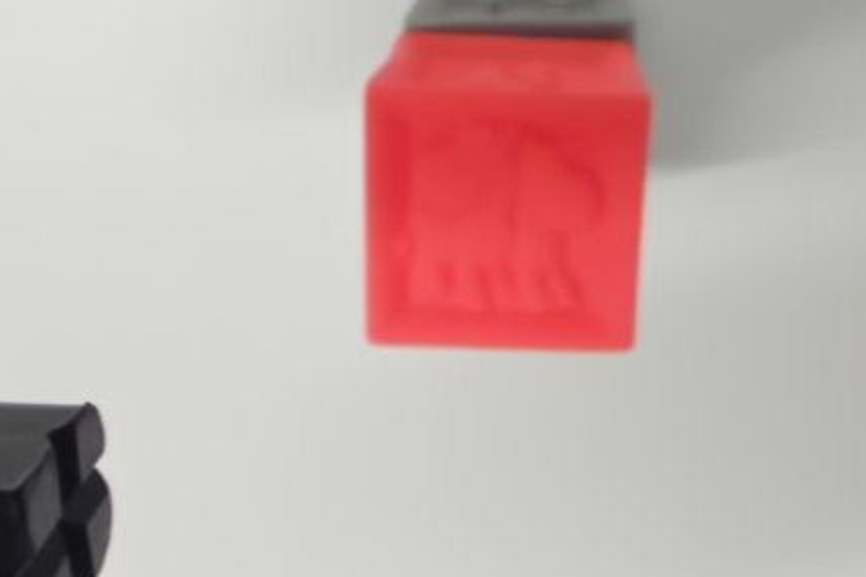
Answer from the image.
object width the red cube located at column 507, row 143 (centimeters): 5.2
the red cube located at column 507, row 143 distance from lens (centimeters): 19.4
